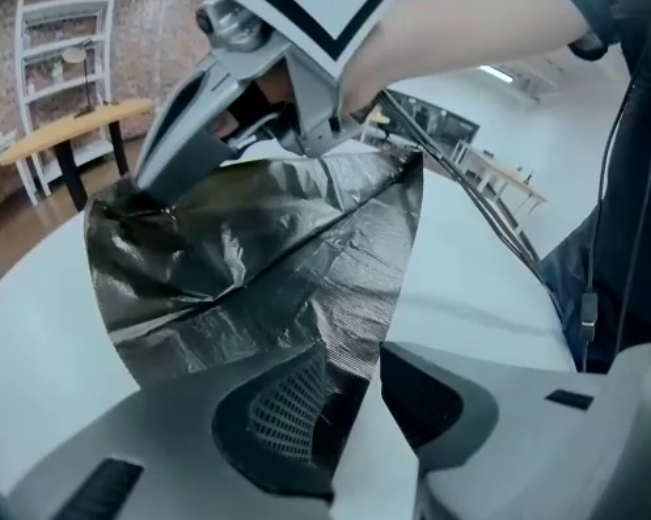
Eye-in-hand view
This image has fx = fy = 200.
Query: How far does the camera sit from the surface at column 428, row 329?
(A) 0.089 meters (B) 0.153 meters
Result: (B)
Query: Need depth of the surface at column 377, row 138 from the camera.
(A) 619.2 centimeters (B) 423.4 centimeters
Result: (B)
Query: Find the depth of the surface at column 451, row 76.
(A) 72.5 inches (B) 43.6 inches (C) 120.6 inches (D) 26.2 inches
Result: (C)
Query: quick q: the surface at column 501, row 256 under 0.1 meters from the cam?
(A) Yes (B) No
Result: (B)
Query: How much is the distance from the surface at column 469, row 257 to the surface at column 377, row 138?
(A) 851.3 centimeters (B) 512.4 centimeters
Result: (B)
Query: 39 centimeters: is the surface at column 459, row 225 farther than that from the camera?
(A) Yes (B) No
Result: (B)
